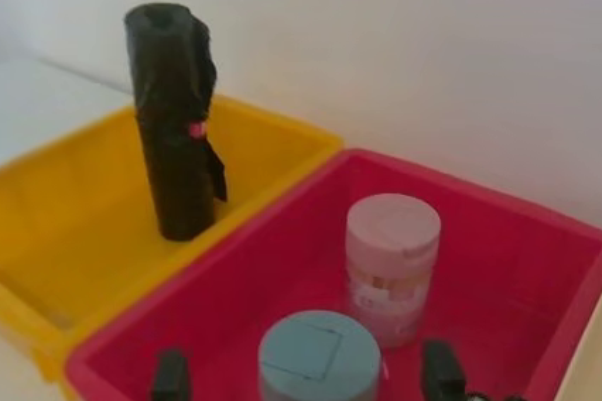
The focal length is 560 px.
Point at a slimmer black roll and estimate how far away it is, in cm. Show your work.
Pixel: (173, 68)
Edges: (139, 126), (206, 117)
Apparent size = sqrt((206 - 139)^2 + (126 - 117)^2) = 68 px
Real size ≈ 4.3 cm
Distance from the camera = focal length * real size / apparent size = 560 * 4.3 / 68 = 35.4 cm
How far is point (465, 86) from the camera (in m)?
0.392
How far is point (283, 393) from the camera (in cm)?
21.2
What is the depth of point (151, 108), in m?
0.343
